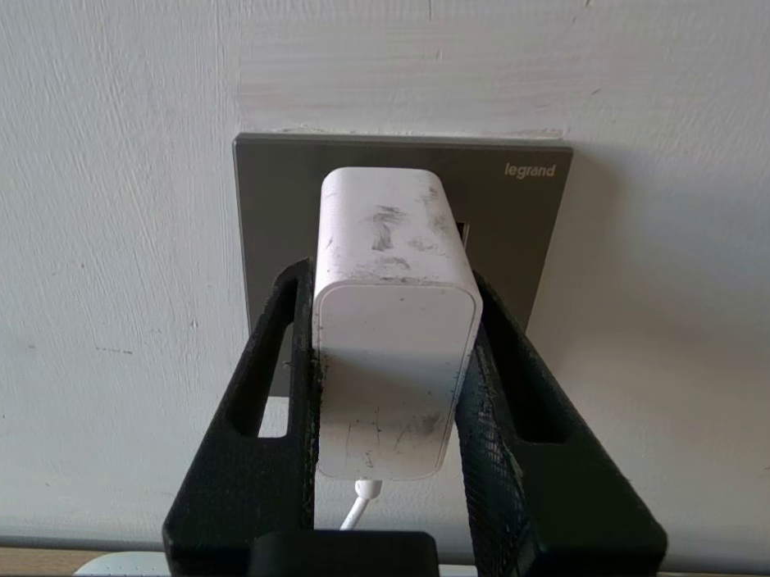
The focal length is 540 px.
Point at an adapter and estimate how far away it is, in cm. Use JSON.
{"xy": [393, 320], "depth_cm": 9.6}
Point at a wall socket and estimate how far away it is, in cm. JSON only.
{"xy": [523, 213], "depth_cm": 15.1}
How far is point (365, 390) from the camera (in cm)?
10.6
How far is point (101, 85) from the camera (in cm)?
14.4
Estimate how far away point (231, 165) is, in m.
0.15
